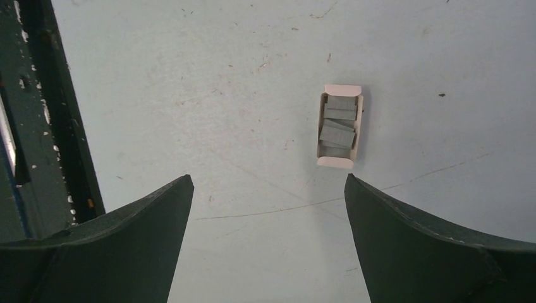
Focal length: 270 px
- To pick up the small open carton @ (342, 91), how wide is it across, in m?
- 0.034 m
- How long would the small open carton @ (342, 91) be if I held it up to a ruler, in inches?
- 2.5 in
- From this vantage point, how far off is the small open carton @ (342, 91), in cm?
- 21.2 cm
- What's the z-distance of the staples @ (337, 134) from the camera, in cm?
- 21.9 cm
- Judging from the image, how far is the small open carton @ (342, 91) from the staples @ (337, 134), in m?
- 0.034 m
